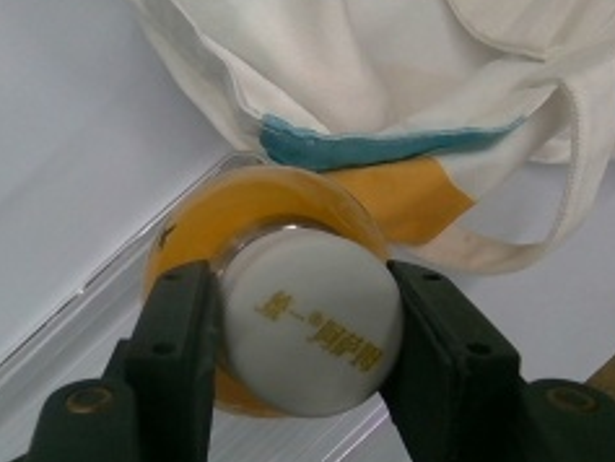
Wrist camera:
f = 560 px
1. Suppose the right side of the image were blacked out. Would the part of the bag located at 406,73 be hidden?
yes
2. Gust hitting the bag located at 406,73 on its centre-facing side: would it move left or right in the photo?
right
